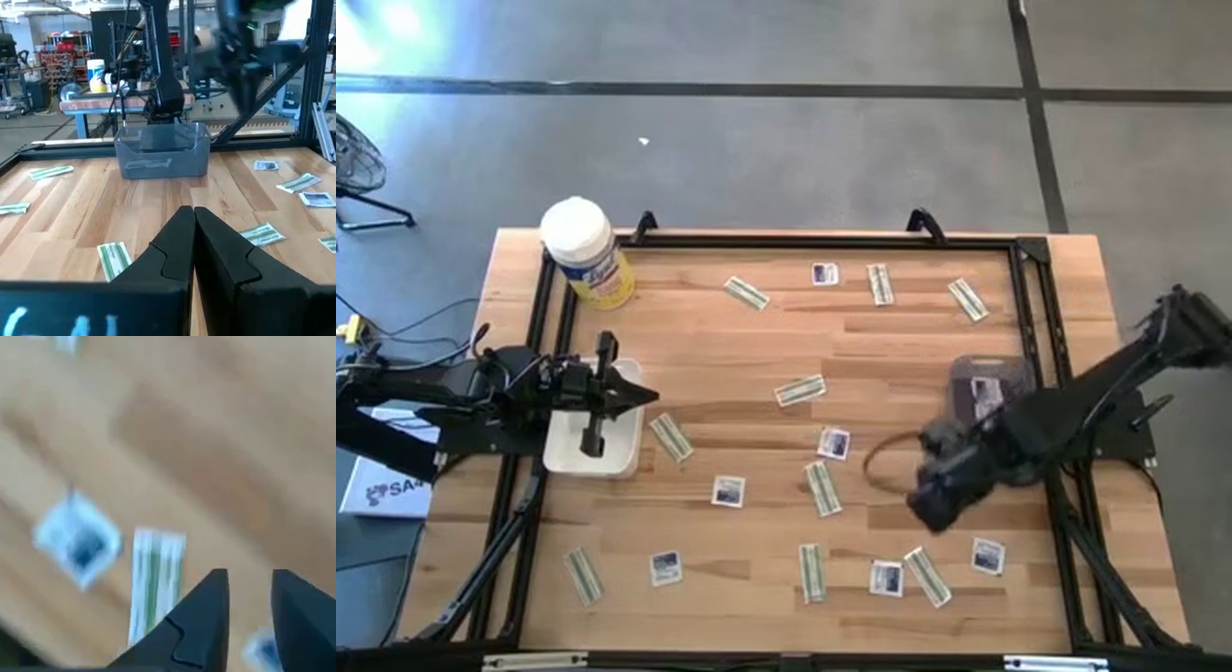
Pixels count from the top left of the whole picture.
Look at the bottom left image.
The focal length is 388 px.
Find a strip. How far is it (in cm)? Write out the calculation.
Pixel: (148, 583)
Edge pixels: (132, 586), (181, 589)
Apparent span = sqrt((181 - 132)^2 + (589 - 586)^2) = 49 px
Physical span ≈ 3.7 cm
Depth = focal length * physical span / apparent span = 388 * 3.7 / 49 = 29.3 cm
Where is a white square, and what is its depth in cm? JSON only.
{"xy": [80, 538], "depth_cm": 27.9}
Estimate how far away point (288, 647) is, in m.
0.087
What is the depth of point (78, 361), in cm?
23.6
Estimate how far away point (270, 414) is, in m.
0.228
